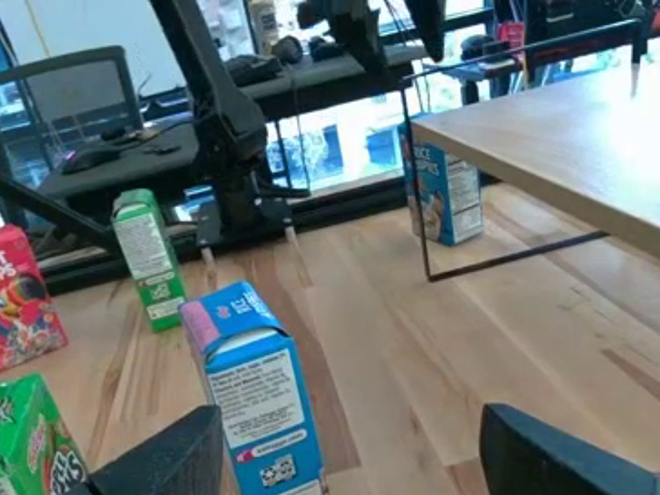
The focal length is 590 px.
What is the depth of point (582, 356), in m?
0.400
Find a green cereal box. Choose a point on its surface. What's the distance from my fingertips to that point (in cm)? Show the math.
Where the fingertips would meet: pixel (359, 426), depth ≈ 10.9 cm
Green cereal box: pixel (140, 234), depth ≈ 53.7 cm
Ahead = object depth − fingertip depth = 53.7 − 10.9 = 42.8 cm
Right of the fingertips ≈ -15.9 cm
Down from the fingertips ≈ -10.3 cm
Distance = √(ahead² + right² + down²) = √(42.8² + (-15.9)² + (-10.3)²) = 46.8 cm
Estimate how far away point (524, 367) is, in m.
0.404
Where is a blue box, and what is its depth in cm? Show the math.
Position in the image: (446, 209)
Opposite edges: (406, 191), (480, 183)
Span in the image = √((480 − 406)² + (191 − 183)²) = 74 px
Physical span ≈ 7.3 cm
Depth = focal length × physical span / span in the image = 590 × 7.3 / 74 = 58.2 cm
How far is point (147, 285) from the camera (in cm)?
56.1
